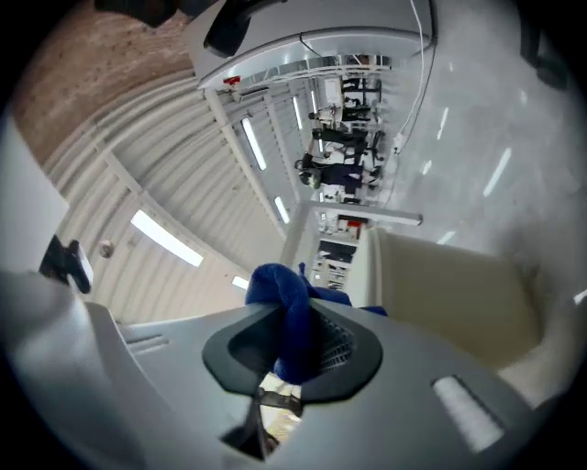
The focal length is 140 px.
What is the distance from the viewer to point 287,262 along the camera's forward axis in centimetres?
72.6

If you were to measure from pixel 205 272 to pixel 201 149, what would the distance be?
2308 millimetres

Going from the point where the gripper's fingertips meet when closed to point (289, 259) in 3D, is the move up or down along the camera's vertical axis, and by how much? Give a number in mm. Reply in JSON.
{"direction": "down", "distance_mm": 96}

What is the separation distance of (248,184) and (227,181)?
0.623 meters

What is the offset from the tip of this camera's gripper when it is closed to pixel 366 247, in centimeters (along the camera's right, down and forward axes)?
(12.8, -2.5, 11.9)

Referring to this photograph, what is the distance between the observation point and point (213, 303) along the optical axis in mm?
2628

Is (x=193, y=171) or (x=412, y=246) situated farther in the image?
(x=193, y=171)

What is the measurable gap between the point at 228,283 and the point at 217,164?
8.687 feet

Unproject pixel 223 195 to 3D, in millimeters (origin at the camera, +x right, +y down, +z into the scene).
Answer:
(-1508, -748, 2596)

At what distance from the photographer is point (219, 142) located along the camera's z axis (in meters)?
2.204

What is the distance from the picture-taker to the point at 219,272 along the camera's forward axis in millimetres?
2758

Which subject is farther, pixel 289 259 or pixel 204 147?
pixel 204 147

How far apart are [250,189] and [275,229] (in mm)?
1818

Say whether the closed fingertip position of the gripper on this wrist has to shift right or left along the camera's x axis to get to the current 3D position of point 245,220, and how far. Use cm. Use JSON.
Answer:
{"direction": "left", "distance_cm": 129.0}

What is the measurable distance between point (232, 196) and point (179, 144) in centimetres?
146.7

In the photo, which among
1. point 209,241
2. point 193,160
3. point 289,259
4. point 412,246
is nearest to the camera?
point 412,246

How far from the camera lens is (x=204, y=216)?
228.1cm

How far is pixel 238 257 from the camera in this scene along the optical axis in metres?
3.277

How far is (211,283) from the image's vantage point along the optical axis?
8.407 ft

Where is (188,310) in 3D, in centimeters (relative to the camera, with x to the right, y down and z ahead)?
(-208.4, 152.2, 204.4)

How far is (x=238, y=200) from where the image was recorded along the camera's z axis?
2.997 m

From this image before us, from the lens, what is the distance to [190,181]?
1.893 metres

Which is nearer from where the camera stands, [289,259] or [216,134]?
[289,259]

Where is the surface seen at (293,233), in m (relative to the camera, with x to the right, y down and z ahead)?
(-0.017, 0.012, 0.790)

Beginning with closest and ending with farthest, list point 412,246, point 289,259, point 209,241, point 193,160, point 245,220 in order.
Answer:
point 412,246 → point 289,259 → point 193,160 → point 209,241 → point 245,220

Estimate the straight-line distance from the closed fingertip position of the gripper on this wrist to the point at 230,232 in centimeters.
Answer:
320.5

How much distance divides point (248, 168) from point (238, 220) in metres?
1.221
